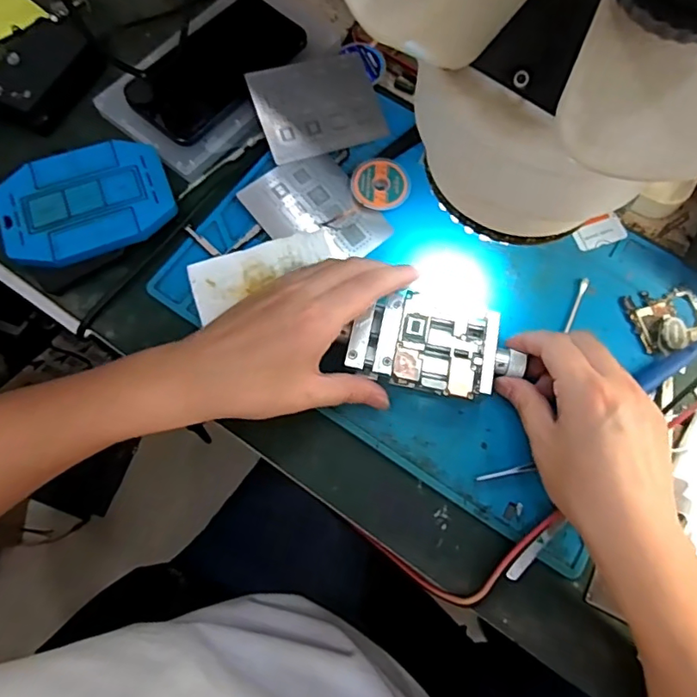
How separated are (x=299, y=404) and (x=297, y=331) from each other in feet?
0.164

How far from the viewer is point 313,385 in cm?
32.5

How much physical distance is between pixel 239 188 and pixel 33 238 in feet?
0.483

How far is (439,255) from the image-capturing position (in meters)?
0.395

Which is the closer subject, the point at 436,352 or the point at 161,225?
the point at 436,352

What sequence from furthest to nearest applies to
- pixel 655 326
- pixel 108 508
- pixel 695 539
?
1. pixel 108 508
2. pixel 655 326
3. pixel 695 539

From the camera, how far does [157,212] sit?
1.271 ft

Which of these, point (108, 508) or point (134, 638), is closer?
point (134, 638)

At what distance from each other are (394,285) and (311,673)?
269 millimetres

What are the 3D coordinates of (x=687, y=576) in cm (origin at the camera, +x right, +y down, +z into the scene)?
(16.8, 11.3, 26.2)

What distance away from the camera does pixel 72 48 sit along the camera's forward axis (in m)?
0.409

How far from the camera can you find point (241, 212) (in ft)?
1.327

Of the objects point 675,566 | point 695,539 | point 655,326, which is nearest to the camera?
point 675,566

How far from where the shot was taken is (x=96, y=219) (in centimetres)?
38.3

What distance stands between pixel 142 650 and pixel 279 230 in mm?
281

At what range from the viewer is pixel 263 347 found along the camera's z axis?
0.297m

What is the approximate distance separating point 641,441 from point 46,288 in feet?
1.305

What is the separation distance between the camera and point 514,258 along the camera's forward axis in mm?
393

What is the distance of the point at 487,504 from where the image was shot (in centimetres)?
34.4

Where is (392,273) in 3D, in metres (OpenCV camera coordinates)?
(0.028, -0.048, 0.329)

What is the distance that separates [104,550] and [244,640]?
0.798 metres

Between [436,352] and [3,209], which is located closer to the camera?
[436,352]

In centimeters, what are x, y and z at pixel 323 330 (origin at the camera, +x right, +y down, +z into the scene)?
(-1.4, -1.1, 31.0)
